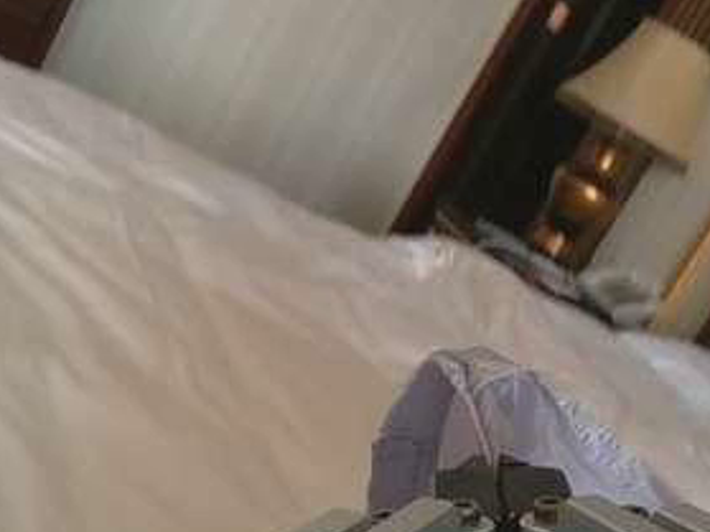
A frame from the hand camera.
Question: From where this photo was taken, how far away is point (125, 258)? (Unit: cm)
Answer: Approx. 111.8 cm

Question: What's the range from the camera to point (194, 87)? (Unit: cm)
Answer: Approx. 373.8 cm

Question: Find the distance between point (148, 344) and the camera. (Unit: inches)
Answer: Approx. 36.7 in

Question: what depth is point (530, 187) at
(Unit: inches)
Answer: Approx. 154.0 in

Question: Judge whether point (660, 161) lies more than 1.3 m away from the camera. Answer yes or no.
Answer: Yes

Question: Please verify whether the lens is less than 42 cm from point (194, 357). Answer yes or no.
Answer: No

